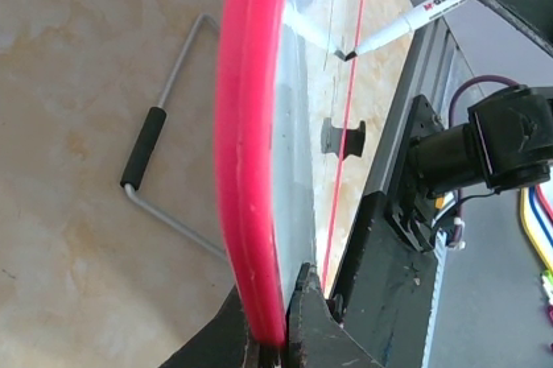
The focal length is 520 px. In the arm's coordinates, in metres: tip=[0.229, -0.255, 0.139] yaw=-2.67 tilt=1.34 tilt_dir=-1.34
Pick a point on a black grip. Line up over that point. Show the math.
Black grip: at (147, 143)
Spot straight below the gripper: (72, 332)
Error right in the image ≈ 0.025 m
Error up in the image ≈ 0.108 m
Image right, in the arm's axes = (cos(yaw), sin(yaw)) = (cos(-2.67), sin(-2.67)) = (-0.891, -0.454)
Image up, in the arm's axes = (-sin(yaw), cos(yaw)) = (0.454, -0.891)
Move = error right × image right + error up × image up = 0.025 × (-0.891, -0.454) + 0.108 × (0.454, -0.891) = (0.027, -0.108) m
New position = tip + move = (0.229, -0.255) + (0.027, -0.108) = (0.256, -0.363) m
Distance to move = √(0.027² + (-0.108)²) = 0.111 m
Lined up before the move (within 0.02 m)? 0.111 ≥ 0.02, so no
